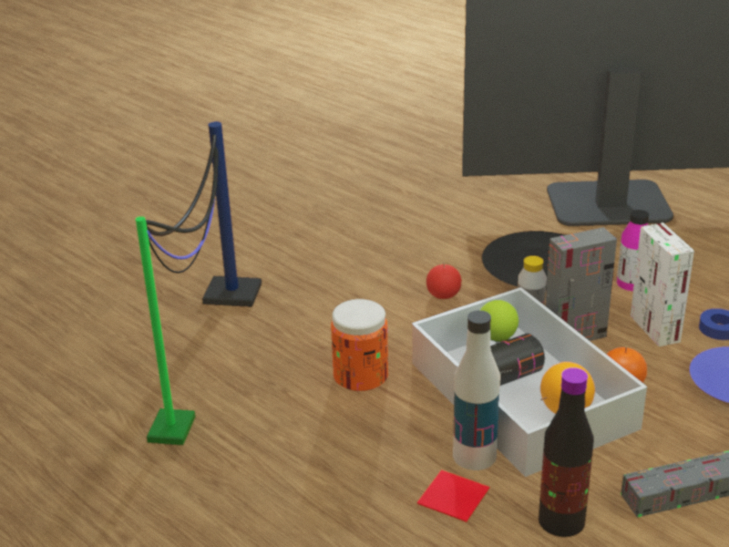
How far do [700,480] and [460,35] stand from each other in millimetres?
1825

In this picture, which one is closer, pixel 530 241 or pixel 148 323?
pixel 148 323

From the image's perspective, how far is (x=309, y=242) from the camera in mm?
2053

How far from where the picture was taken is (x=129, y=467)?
1.530 meters

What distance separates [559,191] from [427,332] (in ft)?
2.004

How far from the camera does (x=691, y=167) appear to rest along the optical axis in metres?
2.105

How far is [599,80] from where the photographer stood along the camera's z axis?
2010 millimetres

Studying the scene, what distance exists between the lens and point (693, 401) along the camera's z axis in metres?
1.620

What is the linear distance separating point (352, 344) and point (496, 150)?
24.88 inches

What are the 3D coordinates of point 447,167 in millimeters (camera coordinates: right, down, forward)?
(174, -221, 2305)

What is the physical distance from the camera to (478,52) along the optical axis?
1977mm

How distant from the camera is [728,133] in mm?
2070

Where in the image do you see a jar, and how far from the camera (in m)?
(359, 345), 1.611 m

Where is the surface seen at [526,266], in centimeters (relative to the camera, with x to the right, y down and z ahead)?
(26.0, -1.1, 177.6)

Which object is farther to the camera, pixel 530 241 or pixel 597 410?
pixel 530 241

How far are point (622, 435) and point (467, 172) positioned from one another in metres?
0.708

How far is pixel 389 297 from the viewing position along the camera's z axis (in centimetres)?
188.2

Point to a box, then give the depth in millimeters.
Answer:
(581, 280), 1687 millimeters

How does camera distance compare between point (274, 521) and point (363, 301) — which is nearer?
point (274, 521)
